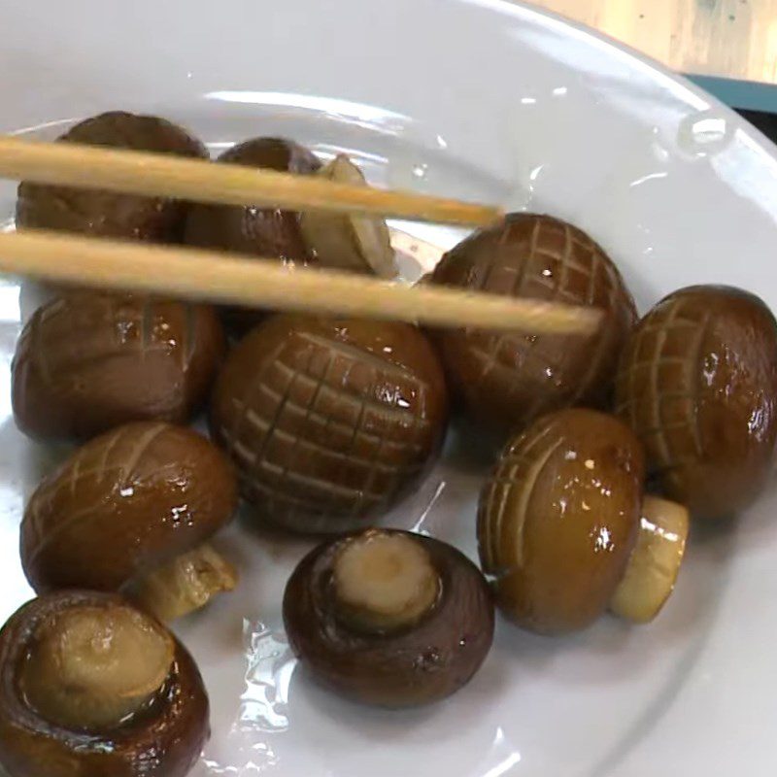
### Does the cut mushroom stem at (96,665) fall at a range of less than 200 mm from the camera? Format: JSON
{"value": false}

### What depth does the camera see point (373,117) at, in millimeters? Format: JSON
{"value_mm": 375}

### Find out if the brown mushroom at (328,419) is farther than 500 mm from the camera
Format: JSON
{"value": false}

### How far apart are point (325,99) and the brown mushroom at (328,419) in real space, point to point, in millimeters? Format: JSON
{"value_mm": 91}

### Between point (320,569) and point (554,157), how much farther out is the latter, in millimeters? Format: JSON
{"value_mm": 70}

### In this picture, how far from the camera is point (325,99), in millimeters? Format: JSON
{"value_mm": 375}

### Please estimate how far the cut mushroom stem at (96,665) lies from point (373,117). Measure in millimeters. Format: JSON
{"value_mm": 141}

